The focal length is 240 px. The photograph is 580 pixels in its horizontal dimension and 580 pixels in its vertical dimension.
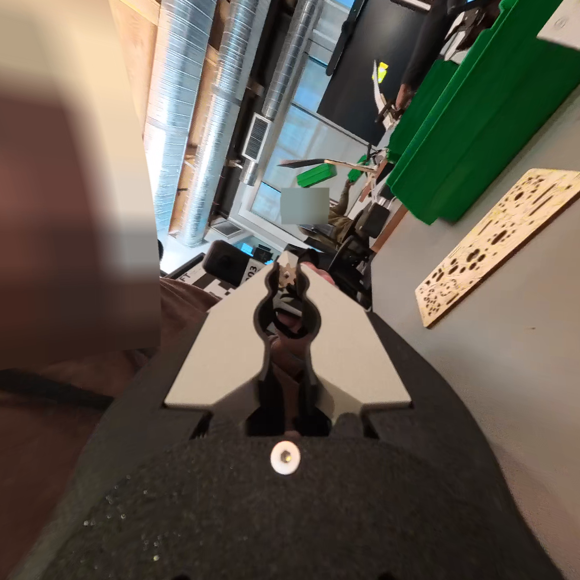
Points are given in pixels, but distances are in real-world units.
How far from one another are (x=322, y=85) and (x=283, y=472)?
5.588m

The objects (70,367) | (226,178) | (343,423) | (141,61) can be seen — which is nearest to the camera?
(343,423)

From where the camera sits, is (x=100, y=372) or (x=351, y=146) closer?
(x=100, y=372)

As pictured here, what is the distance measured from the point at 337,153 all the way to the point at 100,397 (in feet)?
17.343

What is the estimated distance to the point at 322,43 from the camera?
391.4 centimetres

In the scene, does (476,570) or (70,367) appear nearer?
(476,570)

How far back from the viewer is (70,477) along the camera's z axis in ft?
0.629

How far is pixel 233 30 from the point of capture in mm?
2593

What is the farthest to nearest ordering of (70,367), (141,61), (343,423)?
(141,61) > (70,367) > (343,423)

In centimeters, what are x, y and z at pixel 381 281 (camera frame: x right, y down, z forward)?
(19.4, -1.8, 51.7)

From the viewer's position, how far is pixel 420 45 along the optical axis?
3.507ft

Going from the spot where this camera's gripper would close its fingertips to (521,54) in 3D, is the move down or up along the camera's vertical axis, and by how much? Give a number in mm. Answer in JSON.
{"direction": "up", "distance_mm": 225}

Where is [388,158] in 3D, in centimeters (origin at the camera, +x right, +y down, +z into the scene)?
(43.0, -57.7, 106.6)

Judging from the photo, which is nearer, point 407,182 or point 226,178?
point 407,182

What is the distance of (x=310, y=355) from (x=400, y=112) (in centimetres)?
175.8

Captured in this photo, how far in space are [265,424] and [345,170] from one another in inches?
187.75

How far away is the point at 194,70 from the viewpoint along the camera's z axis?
2427 millimetres

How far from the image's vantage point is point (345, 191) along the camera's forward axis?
7.075 ft

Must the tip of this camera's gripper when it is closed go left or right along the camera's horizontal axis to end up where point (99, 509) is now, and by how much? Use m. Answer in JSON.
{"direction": "left", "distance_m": 0.033}

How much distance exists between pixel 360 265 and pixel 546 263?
1.778 meters

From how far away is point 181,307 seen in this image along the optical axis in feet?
1.130

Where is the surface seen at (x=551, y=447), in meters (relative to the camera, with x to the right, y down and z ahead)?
(0.121, 0.073, 0.112)

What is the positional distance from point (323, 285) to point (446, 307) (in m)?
0.194

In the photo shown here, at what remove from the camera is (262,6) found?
2.616m

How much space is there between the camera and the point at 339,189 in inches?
175.16

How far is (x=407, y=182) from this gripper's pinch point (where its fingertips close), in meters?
0.264

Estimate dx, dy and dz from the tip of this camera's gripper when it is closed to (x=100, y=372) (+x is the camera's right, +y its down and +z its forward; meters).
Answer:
(-0.191, 0.098, 0.093)
